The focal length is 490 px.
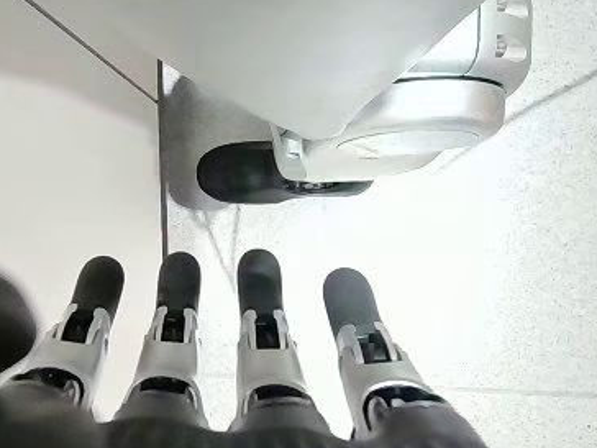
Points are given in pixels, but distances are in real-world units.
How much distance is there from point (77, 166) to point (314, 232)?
0.952 ft

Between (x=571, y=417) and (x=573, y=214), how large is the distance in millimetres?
198

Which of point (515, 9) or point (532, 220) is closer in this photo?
point (515, 9)

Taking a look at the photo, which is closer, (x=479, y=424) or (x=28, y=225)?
(x=28, y=225)

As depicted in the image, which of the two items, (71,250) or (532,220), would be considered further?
(532,220)

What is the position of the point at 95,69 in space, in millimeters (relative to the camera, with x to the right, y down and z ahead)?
(-143, -111, 340)

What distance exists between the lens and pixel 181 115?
55.1cm

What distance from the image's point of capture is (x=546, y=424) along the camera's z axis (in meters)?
0.53

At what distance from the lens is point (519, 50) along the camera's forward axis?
227mm

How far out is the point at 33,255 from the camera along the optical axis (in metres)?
0.25

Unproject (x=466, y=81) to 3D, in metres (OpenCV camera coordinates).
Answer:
(0.065, -0.056, 0.228)

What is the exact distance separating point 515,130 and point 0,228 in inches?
19.09

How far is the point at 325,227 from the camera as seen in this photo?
21.50 inches

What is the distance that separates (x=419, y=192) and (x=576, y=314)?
0.615 feet

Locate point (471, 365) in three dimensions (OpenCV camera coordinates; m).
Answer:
(0.172, 0.146, 0.539)

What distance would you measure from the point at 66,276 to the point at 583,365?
0.50m

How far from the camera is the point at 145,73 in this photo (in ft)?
1.43

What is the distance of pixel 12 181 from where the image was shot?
0.24m

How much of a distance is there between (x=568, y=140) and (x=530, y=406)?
0.26 m

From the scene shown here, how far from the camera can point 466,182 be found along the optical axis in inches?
21.53

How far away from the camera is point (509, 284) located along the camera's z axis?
0.54 meters
